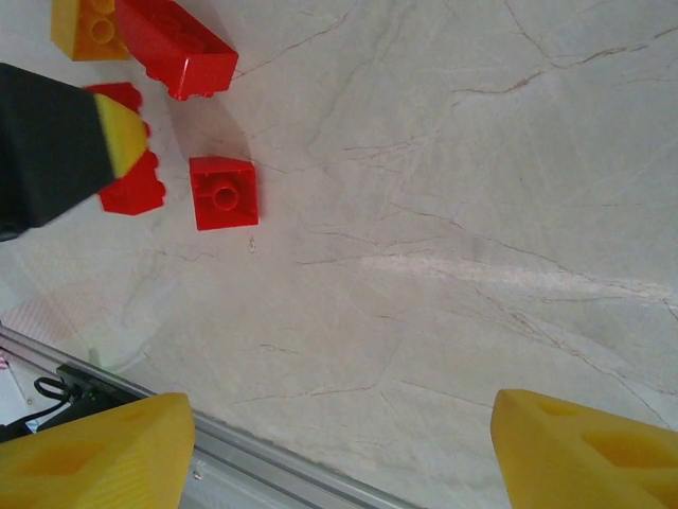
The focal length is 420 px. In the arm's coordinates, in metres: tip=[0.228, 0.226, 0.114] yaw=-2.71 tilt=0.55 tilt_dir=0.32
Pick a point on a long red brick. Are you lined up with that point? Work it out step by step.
Long red brick: at (176, 45)
Going straight down, the gripper lands at: (467, 255)
Error right in the picture ≈ -0.123 m
Error up in the picture ≈ 0.083 m
Picture right, in the arm's axes = (cos(yaw), sin(yaw)) = (cos(-2.71), sin(-2.71)) = (-0.908, -0.418)
Picture up, in the arm's axes = (-sin(yaw), cos(yaw)) = (0.418, -0.908)
Move = error right · picture right + error up · picture up = -0.123 · (-0.908, -0.418) + 0.083 · (0.418, -0.908) = (0.146, -0.024) m
Goal = tip + move = (0.228, 0.226) + (0.146, -0.024) = (0.374, 0.202) m
Length of the move = √(0.146² + (-0.024)²) = 0.148 m
Lined up (within 0.02 m)? 0.148 ≥ 0.02, so no
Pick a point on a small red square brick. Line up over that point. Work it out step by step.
Small red square brick: at (224, 194)
Going straight down, the gripper lands at: (467, 255)
Error right in the picture ≈ -0.122 m
Error up in the picture ≈ 0.014 m
Picture right, in the arm's axes = (cos(yaw), sin(yaw)) = (cos(-2.71), sin(-2.71)) = (-0.908, -0.418)
Picture up, in the arm's axes = (-sin(yaw), cos(yaw)) = (0.418, -0.908)
Move = error right · picture right + error up · picture up = -0.122 · (-0.908, -0.418) + 0.014 · (0.418, -0.908) = (0.117, 0.038) m
Goal = tip + move = (0.228, 0.226) + (0.117, 0.038) = (0.345, 0.264) m
Length of the move = √(0.117² + 0.038²) = 0.123 m
Lined up already (within 0.02 m)? 0.123 ≥ 0.02, so no
